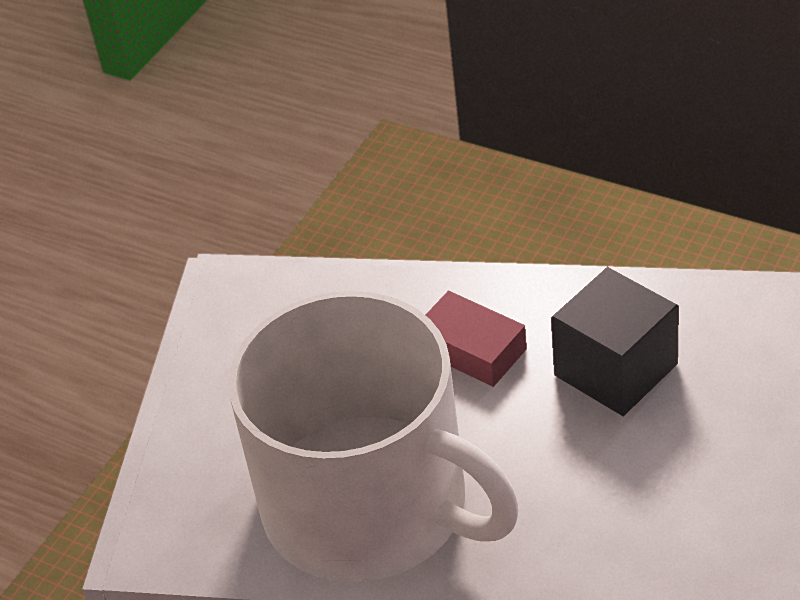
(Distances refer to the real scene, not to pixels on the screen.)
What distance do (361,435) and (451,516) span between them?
0.075 meters

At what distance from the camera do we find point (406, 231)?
1.564 m

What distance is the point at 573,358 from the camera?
76.1cm

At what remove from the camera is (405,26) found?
3.150 meters

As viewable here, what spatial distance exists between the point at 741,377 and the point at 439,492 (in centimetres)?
15.4

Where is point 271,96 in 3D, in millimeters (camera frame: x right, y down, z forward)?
(-220, -349, 3052)

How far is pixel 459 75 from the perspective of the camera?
71.40 inches

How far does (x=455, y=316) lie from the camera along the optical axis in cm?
79.1

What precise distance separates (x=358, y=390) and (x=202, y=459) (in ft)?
0.246

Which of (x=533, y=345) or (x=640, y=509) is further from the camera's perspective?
(x=533, y=345)

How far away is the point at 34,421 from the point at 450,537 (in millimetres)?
1940

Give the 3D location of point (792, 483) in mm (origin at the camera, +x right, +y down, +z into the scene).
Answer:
(160, 75, 728)

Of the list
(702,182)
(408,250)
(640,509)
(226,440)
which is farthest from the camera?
(702,182)

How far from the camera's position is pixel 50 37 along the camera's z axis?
3.235 m

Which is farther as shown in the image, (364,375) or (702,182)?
(702,182)

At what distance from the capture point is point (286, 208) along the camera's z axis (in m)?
2.850

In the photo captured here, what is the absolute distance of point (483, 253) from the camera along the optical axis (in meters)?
1.535

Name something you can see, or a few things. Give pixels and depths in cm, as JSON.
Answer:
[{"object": "mug", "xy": [350, 401], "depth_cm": 76.3}]
